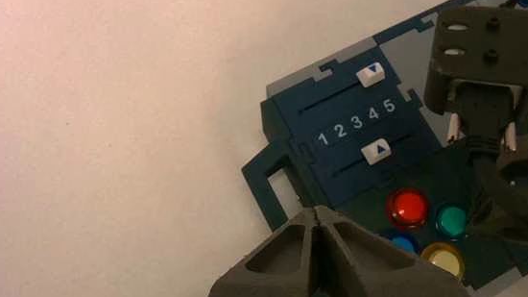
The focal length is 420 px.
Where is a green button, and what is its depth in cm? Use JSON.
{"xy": [451, 220], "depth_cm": 31.3}
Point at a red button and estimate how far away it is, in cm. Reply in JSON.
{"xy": [406, 206], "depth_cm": 31.3}
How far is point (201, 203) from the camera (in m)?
0.369
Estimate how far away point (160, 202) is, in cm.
36.9
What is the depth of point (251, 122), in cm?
38.9
